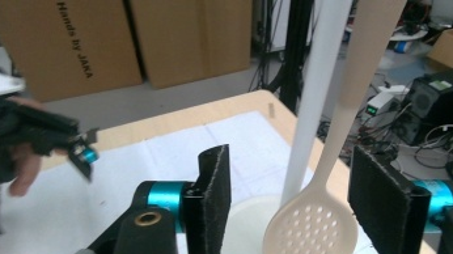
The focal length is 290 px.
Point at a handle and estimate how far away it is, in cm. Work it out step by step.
Location: (307, 121)
Opposite edges: (301, 98), (323, 104)
Span in pixels = √((323 − 301)² + (104 − 98)²) = 23 px
Actual span ≈ 1.7 cm
Depth = focal length × actual span / span in pixels = 290 × 1.7 / 23 = 21.4 cm
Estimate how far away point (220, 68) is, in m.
2.002
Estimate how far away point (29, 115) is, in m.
0.288
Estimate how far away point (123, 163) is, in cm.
53.8
